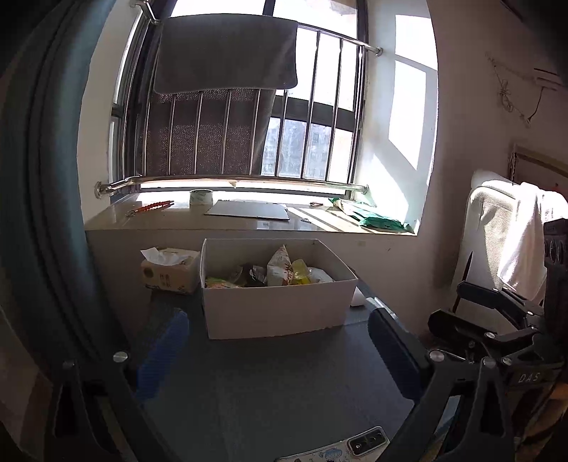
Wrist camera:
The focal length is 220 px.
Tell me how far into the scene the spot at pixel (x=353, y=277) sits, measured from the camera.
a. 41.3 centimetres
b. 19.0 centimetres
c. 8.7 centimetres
a
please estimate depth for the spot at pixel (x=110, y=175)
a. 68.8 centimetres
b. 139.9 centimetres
a
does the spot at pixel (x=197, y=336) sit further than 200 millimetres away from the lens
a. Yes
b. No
a
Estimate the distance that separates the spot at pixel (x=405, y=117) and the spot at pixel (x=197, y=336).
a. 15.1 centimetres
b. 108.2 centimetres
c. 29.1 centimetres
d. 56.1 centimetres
b
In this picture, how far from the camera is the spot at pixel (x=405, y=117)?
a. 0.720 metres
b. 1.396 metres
a
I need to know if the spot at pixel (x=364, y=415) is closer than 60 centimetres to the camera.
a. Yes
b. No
a
